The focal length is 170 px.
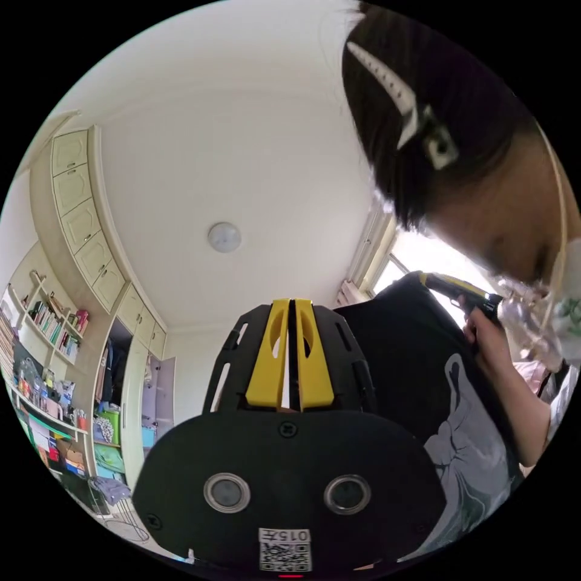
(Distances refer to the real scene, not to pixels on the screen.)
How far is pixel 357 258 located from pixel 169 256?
3000 millimetres

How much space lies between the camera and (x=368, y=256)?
8.943 feet

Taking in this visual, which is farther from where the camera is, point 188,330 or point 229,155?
point 188,330

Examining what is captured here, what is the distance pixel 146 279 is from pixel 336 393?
290.7cm

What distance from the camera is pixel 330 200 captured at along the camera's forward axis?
2043mm

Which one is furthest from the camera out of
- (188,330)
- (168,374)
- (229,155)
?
(188,330)

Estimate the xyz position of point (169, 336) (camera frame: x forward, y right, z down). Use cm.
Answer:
(279.5, -245.8, 80.3)

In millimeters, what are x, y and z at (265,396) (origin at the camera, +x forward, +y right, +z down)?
(61, -11, 40)

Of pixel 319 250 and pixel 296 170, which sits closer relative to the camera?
pixel 296 170

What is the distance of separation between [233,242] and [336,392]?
2242 mm

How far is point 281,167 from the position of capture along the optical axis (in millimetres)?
1568

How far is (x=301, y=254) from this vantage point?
8.382 feet

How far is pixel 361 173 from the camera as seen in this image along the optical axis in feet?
6.111

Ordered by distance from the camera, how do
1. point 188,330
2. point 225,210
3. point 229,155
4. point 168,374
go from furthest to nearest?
point 188,330, point 168,374, point 225,210, point 229,155

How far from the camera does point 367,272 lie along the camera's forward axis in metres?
2.847

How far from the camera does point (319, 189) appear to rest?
1892 mm

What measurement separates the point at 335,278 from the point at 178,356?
3323mm

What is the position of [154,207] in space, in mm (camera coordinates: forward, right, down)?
(1388, -1586, -1011)

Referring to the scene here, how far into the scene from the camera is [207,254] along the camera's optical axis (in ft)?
6.695

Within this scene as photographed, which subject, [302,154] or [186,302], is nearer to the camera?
[302,154]

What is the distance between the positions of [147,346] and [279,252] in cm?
271.7

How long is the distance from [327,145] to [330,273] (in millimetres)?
2094

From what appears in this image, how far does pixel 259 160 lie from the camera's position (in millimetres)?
1443
